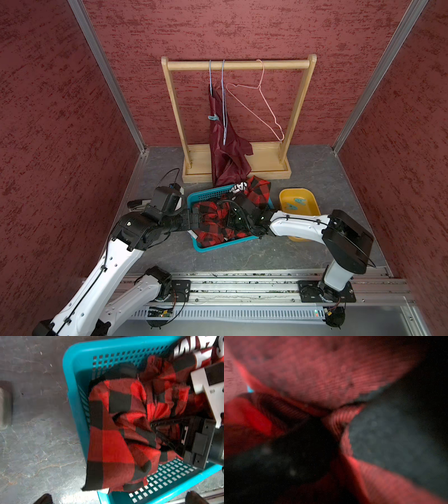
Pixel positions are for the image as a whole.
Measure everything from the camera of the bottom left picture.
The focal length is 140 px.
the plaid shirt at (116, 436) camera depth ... 15.4 centimetres
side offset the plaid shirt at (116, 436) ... 0.4 centimetres to the left
